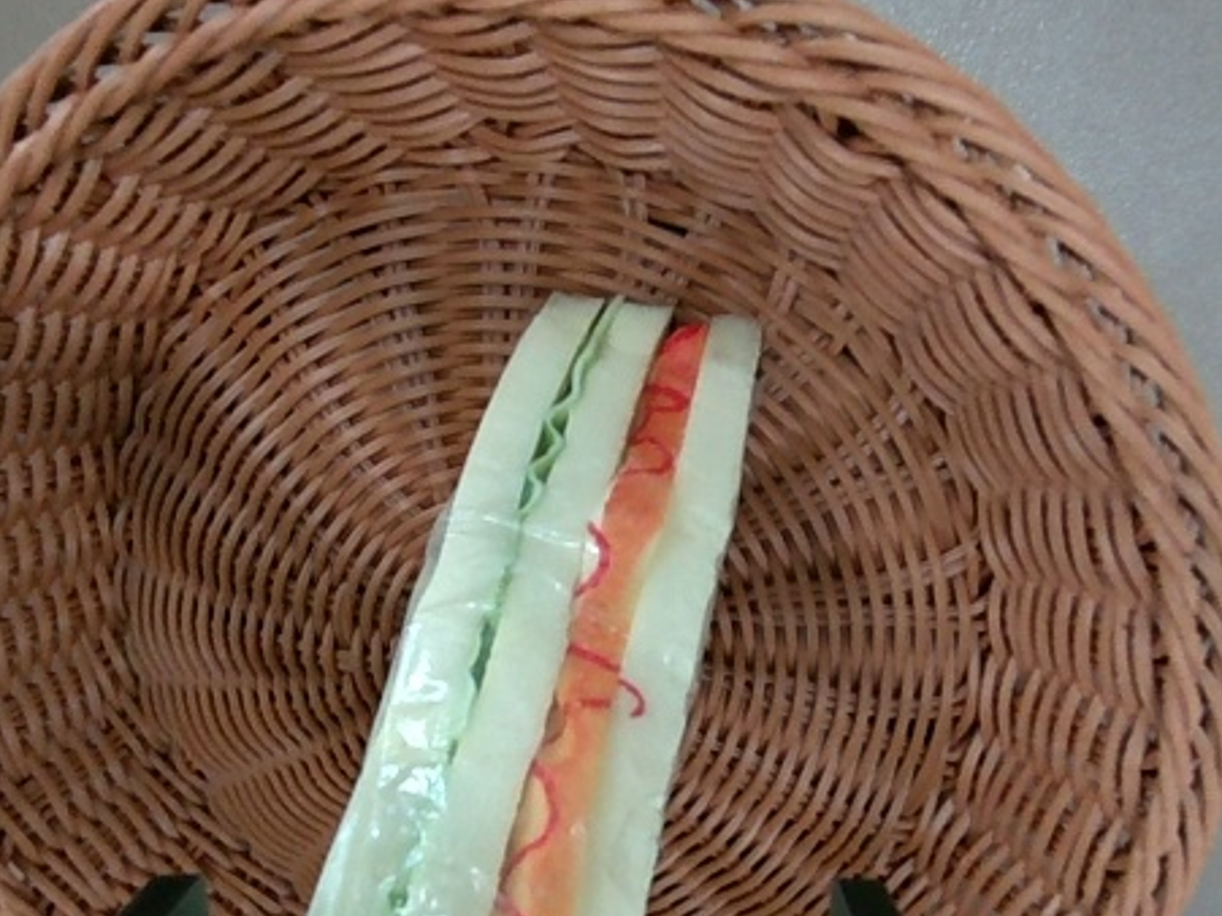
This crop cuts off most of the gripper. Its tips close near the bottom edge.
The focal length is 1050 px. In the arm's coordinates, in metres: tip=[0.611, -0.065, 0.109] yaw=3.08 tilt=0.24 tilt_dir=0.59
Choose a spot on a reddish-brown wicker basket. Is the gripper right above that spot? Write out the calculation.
Reddish-brown wicker basket: at (88, 353)
Spot straight below the gripper: (528, 892)
Gap right in the image: about -0.124 m
Gap up in the image: about 0.072 m
Image right, in the arm's axes = (cos(yaw), sin(yaw)) = (cos(3.08), sin(3.08)) = (-0.998, 0.062)
Image up, in the arm's axes = (-sin(yaw), cos(yaw)) = (-0.062, -0.998)
Move = gap right * image right + gap up * image up = -0.124 * (-0.998, 0.062) + 0.072 * (-0.062, -0.998) = (0.119, -0.080) m
Goal = tip + move = (0.611, -0.065) + (0.119, -0.080) = (0.730, -0.145) m
Length of the move = sqrt(0.119^2 + (-0.080)^2) = 0.143 m
Lined up (within 0.02 m)? 0.143 >= 0.02, so no
